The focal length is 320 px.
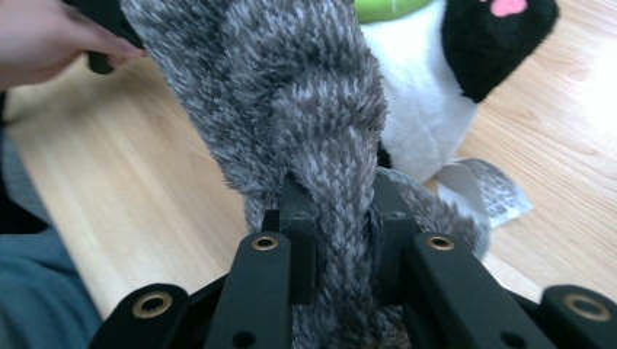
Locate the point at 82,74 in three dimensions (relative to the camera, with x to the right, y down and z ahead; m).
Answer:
(-0.245, -0.108, 0.342)

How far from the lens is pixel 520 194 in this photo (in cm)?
22.9

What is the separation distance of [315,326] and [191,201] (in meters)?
0.207

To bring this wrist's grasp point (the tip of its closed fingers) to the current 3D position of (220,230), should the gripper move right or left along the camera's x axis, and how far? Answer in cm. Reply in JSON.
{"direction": "left", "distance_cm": 7.8}

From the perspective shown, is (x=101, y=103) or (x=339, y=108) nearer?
(x=339, y=108)

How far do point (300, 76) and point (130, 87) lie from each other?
0.308m

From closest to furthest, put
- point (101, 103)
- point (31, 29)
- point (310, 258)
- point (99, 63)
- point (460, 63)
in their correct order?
point (310, 258)
point (460, 63)
point (31, 29)
point (99, 63)
point (101, 103)

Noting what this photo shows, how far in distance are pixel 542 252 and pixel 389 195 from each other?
0.193 m

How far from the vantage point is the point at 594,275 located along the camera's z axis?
0.203m

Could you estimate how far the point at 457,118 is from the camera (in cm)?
18.2

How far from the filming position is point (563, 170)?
232 mm

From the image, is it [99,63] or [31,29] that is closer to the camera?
[31,29]

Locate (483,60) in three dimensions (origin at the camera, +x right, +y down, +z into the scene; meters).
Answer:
(0.088, -0.057, 0.157)

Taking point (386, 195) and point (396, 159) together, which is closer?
point (386, 195)

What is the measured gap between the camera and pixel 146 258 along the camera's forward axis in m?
0.249

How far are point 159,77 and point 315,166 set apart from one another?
30.4 centimetres

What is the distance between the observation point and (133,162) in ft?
0.940

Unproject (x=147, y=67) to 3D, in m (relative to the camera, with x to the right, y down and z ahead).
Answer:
(-0.169, -0.113, 0.332)

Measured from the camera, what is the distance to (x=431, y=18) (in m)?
0.170

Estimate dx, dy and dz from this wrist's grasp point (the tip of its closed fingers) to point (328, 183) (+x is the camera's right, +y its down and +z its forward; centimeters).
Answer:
(-0.4, -0.4, -3.2)

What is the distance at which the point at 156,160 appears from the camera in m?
0.284

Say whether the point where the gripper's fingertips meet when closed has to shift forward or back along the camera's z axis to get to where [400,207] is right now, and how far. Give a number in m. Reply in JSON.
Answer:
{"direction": "back", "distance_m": 0.033}

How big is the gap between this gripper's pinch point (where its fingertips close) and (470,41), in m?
0.110

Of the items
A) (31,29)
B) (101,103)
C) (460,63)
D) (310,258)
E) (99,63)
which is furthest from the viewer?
(101,103)

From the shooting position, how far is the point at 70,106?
1.066 ft

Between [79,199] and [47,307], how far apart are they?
88mm

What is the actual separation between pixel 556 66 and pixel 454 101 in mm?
167
